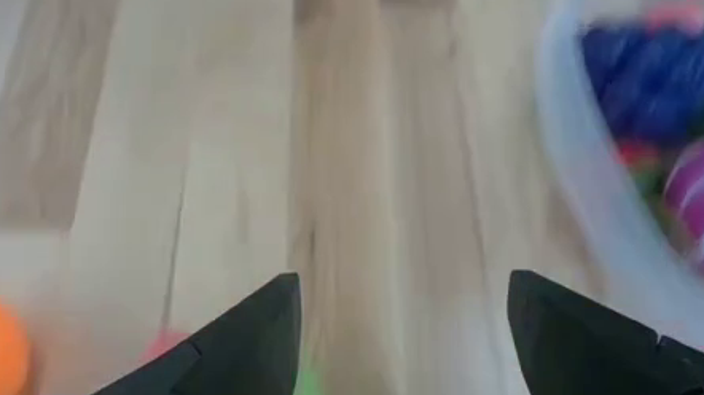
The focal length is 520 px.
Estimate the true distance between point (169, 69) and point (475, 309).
172 mm.
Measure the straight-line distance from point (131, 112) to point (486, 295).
170 mm.
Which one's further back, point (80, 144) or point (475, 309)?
Point (80, 144).
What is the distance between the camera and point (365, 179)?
216 mm.
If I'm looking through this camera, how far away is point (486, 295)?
195 mm.
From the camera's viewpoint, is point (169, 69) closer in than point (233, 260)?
No.
